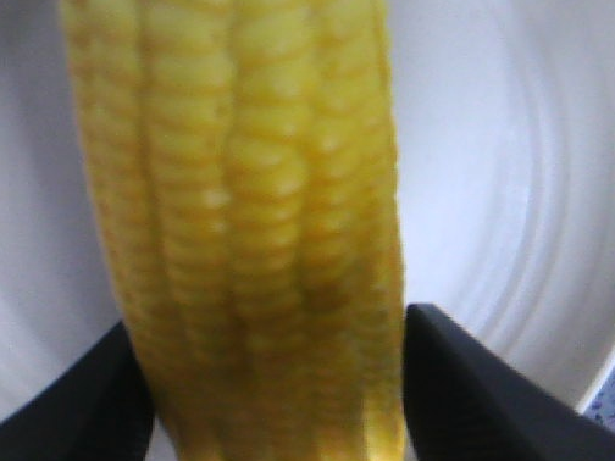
**Find the depth of the white plate at <513, 173>.**
~6.3 in.

**So how far away from us is the point at <159, 398> in this picture?**
~4.1 in.

**Order the point at <352, 50> and the point at <142, 450> by distance to the camera: which is closest?**
The point at <352, 50>.

**Which of these is closer to the viewer: the point at <528, 373> or the point at <259, 18>?**
The point at <259, 18>.

**From where this photo was taken, how far away is the point at <494, 229>?**
~6.6 in.

**What's the camera's distance to the point at <532, 210>?**
~6.4 in.

